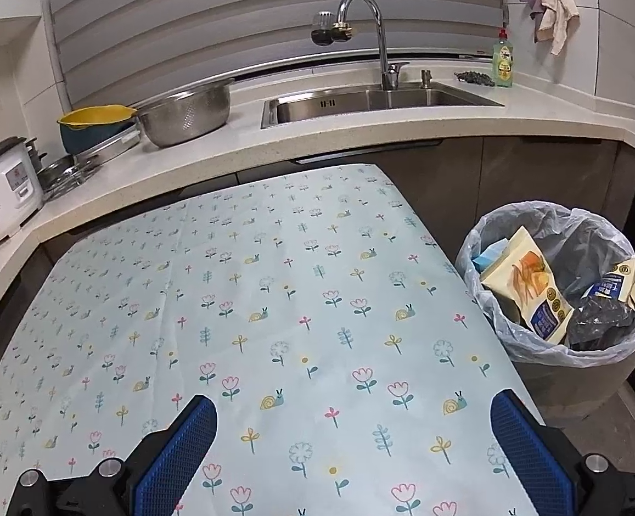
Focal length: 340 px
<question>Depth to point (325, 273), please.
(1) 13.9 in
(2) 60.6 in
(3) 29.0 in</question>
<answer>1</answer>
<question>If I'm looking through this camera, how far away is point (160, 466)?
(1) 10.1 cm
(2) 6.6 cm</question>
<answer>2</answer>
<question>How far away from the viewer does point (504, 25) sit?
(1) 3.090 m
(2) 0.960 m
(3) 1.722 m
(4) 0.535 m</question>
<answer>2</answer>
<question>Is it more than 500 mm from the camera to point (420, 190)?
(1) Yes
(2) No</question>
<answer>1</answer>
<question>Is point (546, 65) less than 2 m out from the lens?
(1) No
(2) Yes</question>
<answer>2</answer>
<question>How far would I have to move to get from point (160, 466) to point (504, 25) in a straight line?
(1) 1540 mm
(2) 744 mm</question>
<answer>1</answer>
